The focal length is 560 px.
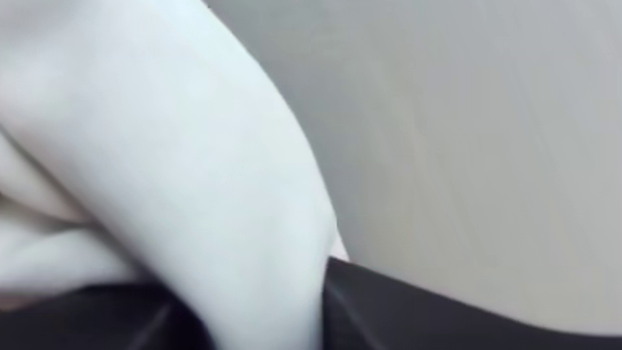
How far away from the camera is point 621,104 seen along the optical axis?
0.340 meters

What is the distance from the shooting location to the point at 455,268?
0.424 m

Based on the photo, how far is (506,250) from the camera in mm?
404

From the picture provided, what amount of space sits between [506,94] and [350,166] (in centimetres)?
13.2

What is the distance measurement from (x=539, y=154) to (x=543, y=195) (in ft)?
0.105

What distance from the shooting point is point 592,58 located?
338 mm

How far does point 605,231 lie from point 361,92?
0.213m

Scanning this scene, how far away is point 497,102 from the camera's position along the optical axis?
374 mm

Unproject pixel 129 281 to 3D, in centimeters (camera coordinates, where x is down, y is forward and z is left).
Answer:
(1.6, 8.0, 2.7)

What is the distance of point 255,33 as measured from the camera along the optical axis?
422mm

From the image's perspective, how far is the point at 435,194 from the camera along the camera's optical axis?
411mm

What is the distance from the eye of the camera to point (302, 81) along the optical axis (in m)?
0.421

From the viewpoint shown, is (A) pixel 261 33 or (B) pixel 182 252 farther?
(A) pixel 261 33

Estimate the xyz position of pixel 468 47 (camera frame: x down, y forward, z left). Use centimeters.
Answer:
(-8.7, 36.9, -11.1)

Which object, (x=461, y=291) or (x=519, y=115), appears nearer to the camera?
(x=519, y=115)

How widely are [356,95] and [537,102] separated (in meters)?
0.133

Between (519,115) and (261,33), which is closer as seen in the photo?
(519,115)
